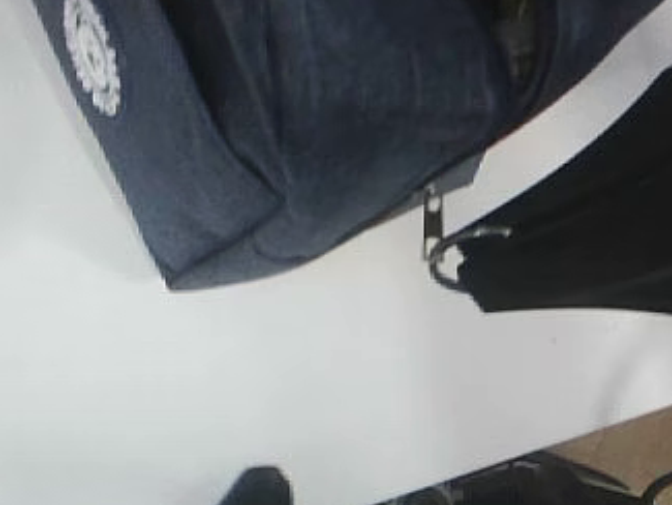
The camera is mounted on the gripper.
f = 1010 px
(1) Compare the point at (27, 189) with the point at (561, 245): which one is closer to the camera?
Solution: I'd say the point at (561, 245).
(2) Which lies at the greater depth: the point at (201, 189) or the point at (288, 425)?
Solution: the point at (288, 425)
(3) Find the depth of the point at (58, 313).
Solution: The point at (58, 313) sits about 34.7 centimeters away.
